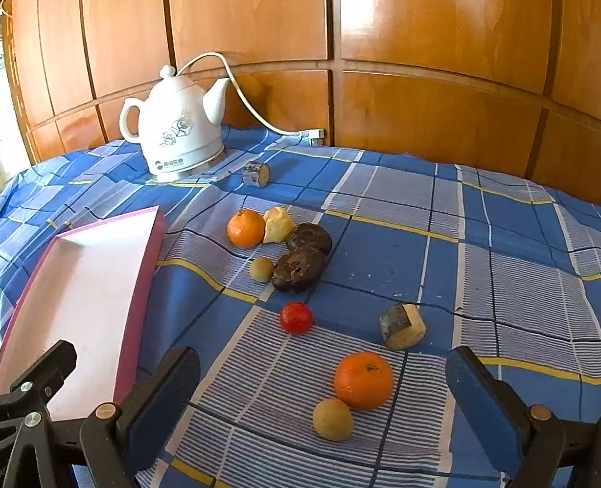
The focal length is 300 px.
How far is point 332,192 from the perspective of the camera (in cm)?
40.2

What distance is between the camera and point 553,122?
354mm

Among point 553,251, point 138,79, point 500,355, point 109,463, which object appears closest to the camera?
point 109,463

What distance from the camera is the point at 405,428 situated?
16.4 cm

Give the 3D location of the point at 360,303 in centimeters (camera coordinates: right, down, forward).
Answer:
(5.2, 5.2, 25.6)

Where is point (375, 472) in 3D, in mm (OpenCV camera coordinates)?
(41, 132, 133)

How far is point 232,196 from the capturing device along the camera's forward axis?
404 millimetres

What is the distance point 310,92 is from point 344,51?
105 millimetres

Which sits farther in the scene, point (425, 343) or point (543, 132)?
point (543, 132)

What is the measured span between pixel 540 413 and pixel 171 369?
112mm

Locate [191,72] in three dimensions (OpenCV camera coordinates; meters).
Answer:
(-0.251, -0.386, 0.567)

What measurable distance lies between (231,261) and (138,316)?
11.4 cm

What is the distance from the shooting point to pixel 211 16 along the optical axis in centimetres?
46.8

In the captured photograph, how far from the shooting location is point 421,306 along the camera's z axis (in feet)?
0.811

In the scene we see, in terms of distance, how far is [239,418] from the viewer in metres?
0.176

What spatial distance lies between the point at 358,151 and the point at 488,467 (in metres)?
0.495

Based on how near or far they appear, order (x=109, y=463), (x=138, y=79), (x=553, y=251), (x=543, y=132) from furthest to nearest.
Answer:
1. (x=138, y=79)
2. (x=543, y=132)
3. (x=553, y=251)
4. (x=109, y=463)

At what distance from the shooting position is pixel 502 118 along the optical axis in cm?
40.0

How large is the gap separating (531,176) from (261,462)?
59.9 centimetres

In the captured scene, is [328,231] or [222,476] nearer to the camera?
[222,476]

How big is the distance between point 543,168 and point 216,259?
56.7 cm

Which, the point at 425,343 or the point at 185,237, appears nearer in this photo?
the point at 425,343

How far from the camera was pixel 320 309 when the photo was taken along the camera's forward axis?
25.4 centimetres
